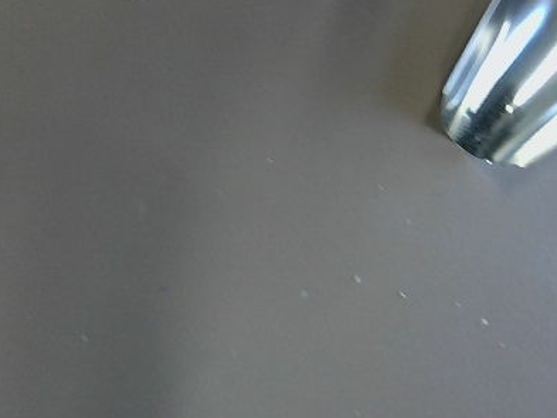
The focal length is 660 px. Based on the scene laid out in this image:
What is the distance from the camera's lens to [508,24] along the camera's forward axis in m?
0.350

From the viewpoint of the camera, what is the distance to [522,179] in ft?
1.258

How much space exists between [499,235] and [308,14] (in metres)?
0.173

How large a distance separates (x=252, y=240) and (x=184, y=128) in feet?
0.245

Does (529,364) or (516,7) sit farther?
(529,364)

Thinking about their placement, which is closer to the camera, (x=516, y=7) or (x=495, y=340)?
(x=516, y=7)

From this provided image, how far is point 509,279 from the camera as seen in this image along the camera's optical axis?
0.387 meters

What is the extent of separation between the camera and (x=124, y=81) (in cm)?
37.1

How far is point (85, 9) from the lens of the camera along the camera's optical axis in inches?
14.49

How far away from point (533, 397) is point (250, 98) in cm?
24.4

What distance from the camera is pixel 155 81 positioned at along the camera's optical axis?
0.372 metres

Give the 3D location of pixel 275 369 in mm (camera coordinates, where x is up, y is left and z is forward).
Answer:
(-91, 1, 384)

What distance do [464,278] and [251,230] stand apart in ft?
0.422

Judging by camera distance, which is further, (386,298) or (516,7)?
(386,298)

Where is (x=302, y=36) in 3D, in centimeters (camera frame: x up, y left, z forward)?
(10.0, -1.4, 37.4)

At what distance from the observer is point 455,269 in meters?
0.385

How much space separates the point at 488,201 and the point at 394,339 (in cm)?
9.8

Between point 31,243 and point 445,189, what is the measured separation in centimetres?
23.6

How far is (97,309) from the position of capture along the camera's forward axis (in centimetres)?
37.8

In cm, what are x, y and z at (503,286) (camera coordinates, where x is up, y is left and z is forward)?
(-4.6, -13.4, 38.7)

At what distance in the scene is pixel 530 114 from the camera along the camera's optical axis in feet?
1.183
